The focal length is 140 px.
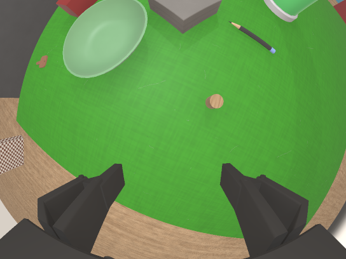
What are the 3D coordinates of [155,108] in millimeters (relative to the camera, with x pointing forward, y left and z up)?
(187, 24, 29)

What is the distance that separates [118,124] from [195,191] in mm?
158

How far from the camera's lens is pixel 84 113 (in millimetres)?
192

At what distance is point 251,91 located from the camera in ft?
0.589

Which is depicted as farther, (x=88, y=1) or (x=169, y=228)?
(x=169, y=228)

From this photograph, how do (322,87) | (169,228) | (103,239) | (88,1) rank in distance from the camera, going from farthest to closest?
(103,239)
(169,228)
(322,87)
(88,1)

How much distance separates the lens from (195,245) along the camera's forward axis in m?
0.983

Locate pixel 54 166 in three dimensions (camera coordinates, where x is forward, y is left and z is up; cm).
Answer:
(92.4, 111.8, -34.3)

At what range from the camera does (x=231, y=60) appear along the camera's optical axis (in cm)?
17.5

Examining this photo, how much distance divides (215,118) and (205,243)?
1.398m

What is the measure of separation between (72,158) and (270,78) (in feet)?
1.225

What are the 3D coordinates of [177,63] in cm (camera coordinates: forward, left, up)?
(17.8, -0.7, 9.3)

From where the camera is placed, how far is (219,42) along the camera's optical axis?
0.562 ft

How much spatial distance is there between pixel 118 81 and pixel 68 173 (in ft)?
3.960

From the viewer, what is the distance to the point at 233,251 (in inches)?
39.37

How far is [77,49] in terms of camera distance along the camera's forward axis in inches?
6.41

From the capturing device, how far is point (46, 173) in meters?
0.945

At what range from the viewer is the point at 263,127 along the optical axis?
186 mm

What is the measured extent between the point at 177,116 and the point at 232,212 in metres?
0.203

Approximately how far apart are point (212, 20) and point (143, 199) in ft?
1.033

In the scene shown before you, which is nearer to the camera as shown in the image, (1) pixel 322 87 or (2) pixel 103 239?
(1) pixel 322 87

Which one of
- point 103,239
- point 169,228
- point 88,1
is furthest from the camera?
point 103,239

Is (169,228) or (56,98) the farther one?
(169,228)
